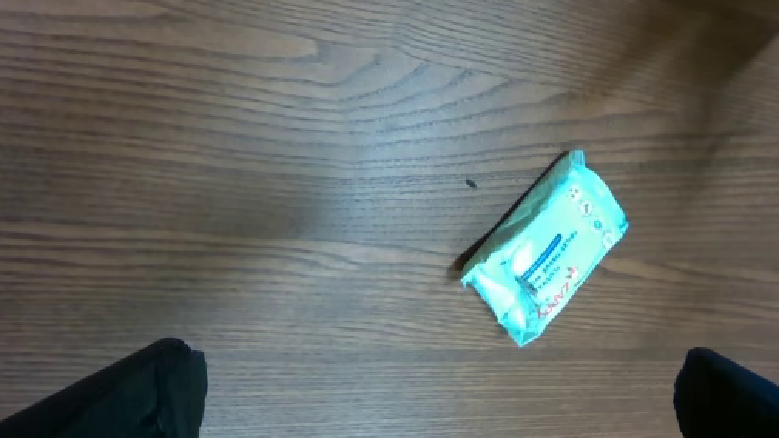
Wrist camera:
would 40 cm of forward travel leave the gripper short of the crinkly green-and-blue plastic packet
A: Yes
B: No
B
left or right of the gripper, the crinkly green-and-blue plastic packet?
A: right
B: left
A
